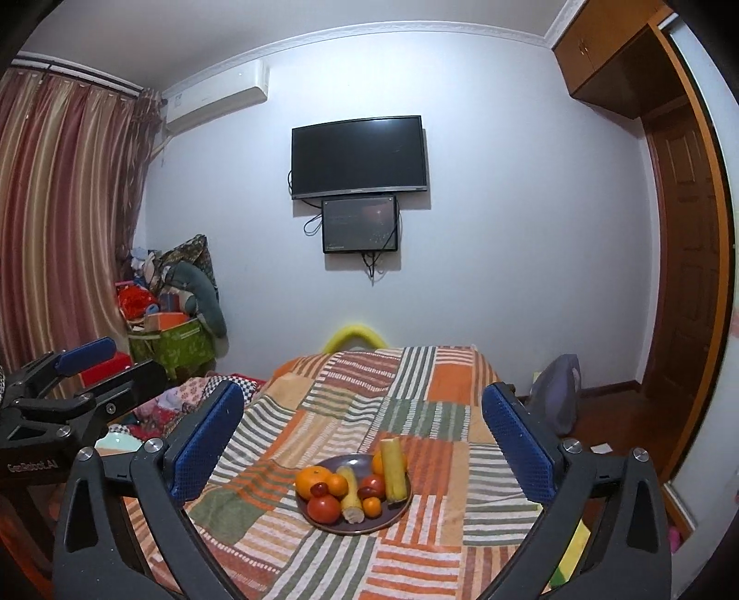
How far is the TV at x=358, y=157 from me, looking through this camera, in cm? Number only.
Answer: 135.2
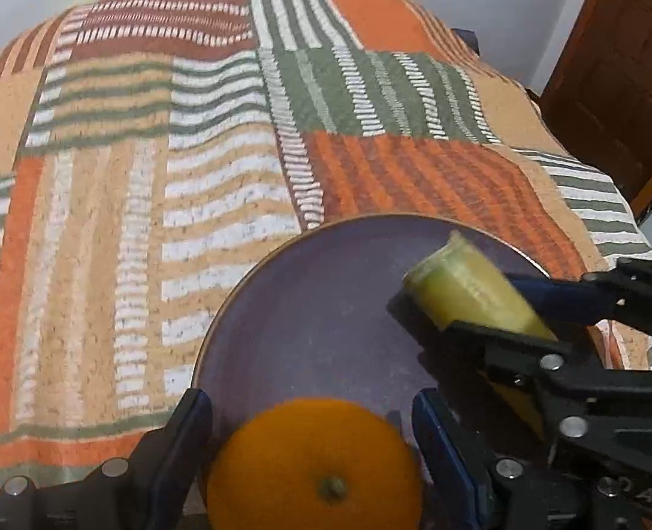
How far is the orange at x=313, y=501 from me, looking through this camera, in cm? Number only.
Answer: 7.9
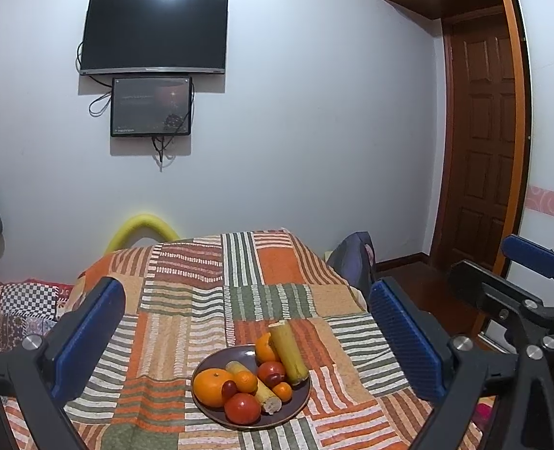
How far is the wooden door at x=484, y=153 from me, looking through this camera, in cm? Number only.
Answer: 165.9
